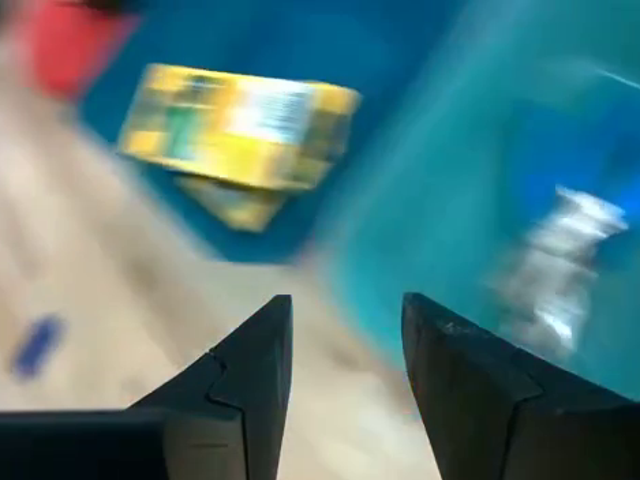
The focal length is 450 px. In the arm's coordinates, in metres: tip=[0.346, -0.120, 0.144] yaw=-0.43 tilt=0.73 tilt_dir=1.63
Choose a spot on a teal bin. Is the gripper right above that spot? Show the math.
Teal bin: at (568, 55)
Where the gripper would land: (439, 346)
Gap right in the picture ≈ 0.083 m
Gap up in the picture ≈ 0.156 m
Picture right, in the arm's axes = (cos(yaw), sin(yaw)) = (cos(-0.43), sin(-0.43)) = (0.909, -0.417)
Picture up, in the arm's axes = (-sin(yaw), cos(yaw)) = (0.417, 0.909)
Move = gap right × picture right + gap up × picture up = 0.083 × (0.909, -0.417) + 0.156 × (0.417, 0.909) = (0.140, 0.107) m
Target = tip + move = (0.346, -0.120) + (0.140, 0.107) = (0.486, -0.013) m
Distance to move = √(0.140² + 0.107²) = 0.176 m
Lined up (within 0.02 m)? 0.176 ≥ 0.02, so no
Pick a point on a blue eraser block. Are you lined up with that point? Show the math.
Blue eraser block: at (44, 334)
Where the gripper would land: (439, 346)
Gap right in the picture ≈ -0.292 m
Gap up in the picture ≈ 0.011 m
Picture right, in the arm's axes = (cos(yaw), sin(yaw)) = (cos(-0.43), sin(-0.43)) = (0.909, -0.417)
Picture up, in the arm's axes = (-sin(yaw), cos(yaw)) = (0.417, 0.909)
Move = gap right × picture right + gap up × picture up = -0.292 × (0.909, -0.417) + 0.011 × (0.417, 0.909) = (-0.261, 0.132) m
Target = tip + move = (0.346, -0.120) + (-0.261, 0.132) = (0.085, 0.012) m
Distance to move = √((-0.261)² + 0.132²) = 0.292 m
Lined up (within 0.02 m)? 0.292 ≥ 0.02, so no
